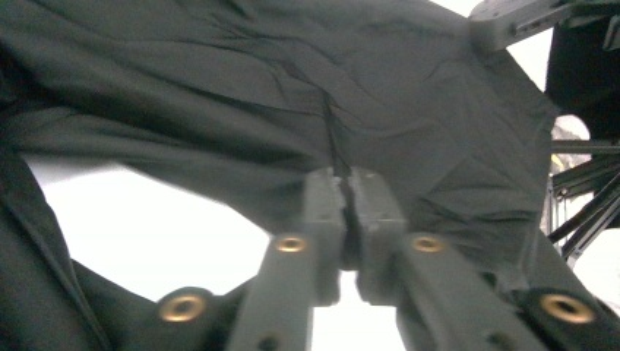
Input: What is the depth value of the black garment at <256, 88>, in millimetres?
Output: 159 mm
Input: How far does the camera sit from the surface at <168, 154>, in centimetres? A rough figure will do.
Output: 12 cm
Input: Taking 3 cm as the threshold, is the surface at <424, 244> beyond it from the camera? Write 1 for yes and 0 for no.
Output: 1
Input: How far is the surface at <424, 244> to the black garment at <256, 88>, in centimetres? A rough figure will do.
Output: 12 cm
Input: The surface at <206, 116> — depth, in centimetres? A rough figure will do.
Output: 13 cm
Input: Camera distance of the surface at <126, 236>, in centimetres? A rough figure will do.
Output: 10 cm
